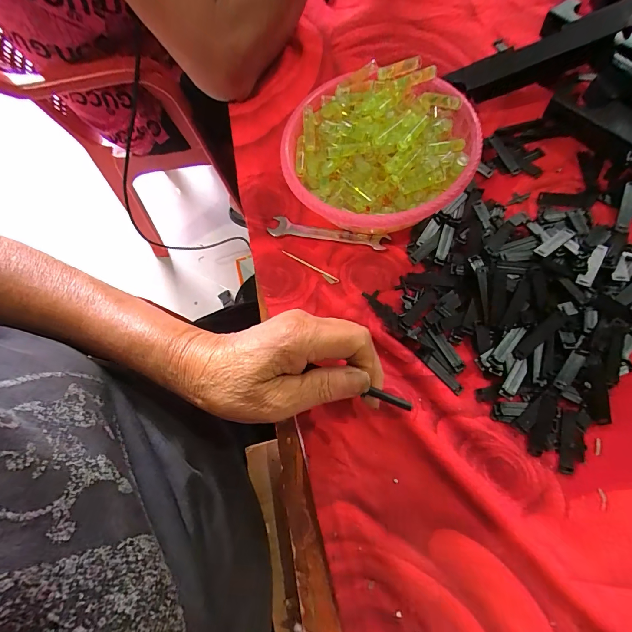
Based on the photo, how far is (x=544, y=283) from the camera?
27.4 cm

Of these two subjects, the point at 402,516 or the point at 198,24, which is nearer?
the point at 402,516

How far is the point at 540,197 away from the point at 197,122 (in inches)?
19.64

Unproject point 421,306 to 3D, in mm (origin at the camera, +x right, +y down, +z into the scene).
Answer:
(92, -9, 299)

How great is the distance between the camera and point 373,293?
0.31 meters

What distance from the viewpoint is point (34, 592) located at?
13.5 centimetres

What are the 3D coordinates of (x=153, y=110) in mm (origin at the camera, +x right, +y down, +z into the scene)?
(-247, -313, 523)

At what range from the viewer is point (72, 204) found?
1.43 m

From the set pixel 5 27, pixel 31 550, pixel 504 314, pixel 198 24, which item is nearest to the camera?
pixel 31 550

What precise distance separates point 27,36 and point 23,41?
0.76 inches

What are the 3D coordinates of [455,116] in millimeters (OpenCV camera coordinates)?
(126, -180, 311)

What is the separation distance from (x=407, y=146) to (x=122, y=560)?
34.7 centimetres

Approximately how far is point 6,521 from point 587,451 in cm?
34.8

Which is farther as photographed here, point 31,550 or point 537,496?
point 537,496

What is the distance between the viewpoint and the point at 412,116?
1.016ft

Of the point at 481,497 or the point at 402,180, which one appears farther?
the point at 402,180

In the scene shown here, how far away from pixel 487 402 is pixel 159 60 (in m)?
0.61

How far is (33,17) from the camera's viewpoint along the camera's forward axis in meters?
0.41

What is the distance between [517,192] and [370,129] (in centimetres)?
15.2

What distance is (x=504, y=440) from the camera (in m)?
0.26

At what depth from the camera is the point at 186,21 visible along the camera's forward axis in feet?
1.11

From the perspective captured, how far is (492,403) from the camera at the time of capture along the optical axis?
270mm

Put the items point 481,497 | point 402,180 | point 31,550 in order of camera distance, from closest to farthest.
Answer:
point 31,550 < point 481,497 < point 402,180
